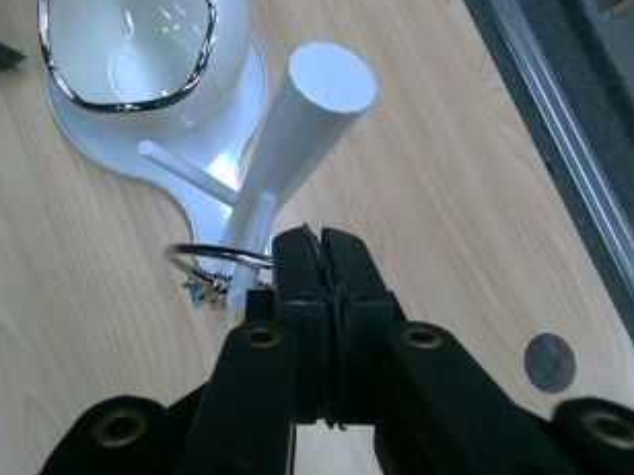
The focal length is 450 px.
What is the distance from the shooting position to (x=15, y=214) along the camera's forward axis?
30.3 cm

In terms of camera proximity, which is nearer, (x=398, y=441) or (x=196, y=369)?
(x=398, y=441)

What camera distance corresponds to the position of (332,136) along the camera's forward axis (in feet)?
0.352

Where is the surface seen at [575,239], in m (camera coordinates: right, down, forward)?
(0.233, 0.002, 0.429)

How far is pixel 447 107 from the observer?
417 millimetres

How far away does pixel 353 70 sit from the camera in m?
0.099

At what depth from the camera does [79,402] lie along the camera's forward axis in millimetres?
294

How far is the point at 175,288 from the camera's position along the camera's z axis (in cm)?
32.4

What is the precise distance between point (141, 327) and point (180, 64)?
196 mm

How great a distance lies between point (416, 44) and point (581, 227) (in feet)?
3.237

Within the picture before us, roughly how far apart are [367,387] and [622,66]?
63.06 inches

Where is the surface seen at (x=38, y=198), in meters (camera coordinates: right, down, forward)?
(-0.205, -0.029, 0.309)

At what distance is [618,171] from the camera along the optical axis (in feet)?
4.160

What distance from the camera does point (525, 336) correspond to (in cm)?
39.7

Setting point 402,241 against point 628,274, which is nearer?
point 402,241

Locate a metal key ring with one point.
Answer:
[208,251]

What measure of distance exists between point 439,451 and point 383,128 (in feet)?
1.190

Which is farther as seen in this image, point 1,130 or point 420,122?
point 420,122
